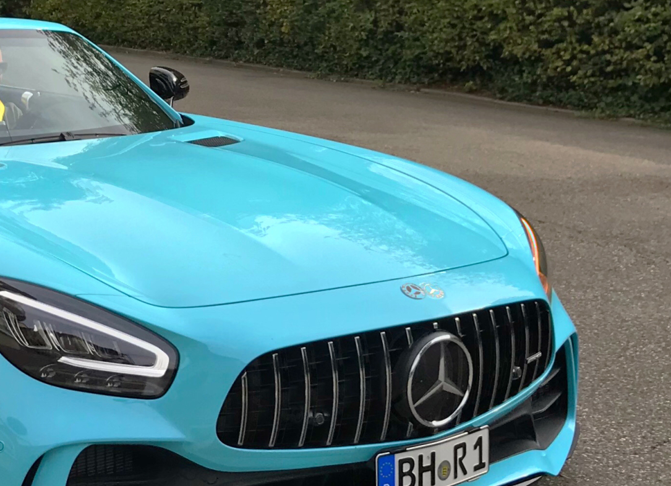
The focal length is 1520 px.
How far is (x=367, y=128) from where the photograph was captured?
1519 centimetres

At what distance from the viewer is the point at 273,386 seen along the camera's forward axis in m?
3.59

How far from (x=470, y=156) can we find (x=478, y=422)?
9.15m

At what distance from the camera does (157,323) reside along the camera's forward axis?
138 inches

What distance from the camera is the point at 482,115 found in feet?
54.7

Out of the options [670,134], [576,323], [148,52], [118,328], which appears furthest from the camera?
[148,52]

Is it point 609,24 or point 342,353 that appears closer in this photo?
point 342,353

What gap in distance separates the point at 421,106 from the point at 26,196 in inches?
541

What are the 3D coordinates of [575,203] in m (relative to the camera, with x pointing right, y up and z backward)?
(1.59, 0.27, -10.42)

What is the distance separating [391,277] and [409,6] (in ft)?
53.3

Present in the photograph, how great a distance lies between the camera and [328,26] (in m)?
21.7

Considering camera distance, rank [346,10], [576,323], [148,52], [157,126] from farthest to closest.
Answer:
[148,52]
[346,10]
[576,323]
[157,126]

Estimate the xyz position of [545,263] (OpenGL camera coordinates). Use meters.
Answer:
(0.61, -0.06, -4.53)

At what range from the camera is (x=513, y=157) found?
1287 centimetres

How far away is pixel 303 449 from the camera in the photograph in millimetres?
3621

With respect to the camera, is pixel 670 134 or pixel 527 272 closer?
pixel 527 272

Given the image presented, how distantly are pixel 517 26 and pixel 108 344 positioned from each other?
14884mm

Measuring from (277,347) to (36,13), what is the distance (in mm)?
30542

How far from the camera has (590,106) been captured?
1686cm

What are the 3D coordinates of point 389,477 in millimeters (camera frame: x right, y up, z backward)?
(128, -564, -3734)

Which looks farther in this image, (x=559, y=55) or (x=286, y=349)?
(x=559, y=55)

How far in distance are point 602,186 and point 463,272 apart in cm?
742

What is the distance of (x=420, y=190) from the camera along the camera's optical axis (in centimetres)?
472
